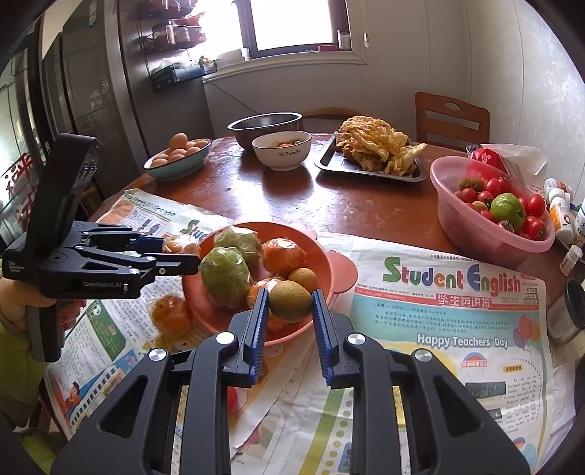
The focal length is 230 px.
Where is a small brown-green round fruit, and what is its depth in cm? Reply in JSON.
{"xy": [291, 302], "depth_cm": 11.1}
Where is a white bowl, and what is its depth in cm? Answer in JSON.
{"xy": [281, 159], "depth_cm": 37.9}
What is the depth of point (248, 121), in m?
0.560
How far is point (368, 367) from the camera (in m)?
0.062
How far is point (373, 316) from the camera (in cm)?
18.2
